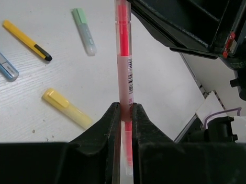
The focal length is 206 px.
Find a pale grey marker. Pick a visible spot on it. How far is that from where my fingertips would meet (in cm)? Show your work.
Where the fingertips would meet: pixel (128, 107), depth ≈ 14.9 cm
Pale grey marker: pixel (83, 31), depth ≈ 47.4 cm
Forward = object depth - fingertip depth = 47.4 - 14.9 = 32.5 cm
Right of the fingertips ≈ -11.7 cm
Down from the fingertips ≈ -13.9 cm
Straight-line distance = √(forward² + right² + down²) = √(32.5² + (-11.7)² + (-13.9)²) = 37.2 cm
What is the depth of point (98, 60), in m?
0.482
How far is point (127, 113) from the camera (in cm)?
13.7
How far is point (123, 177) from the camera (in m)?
0.414
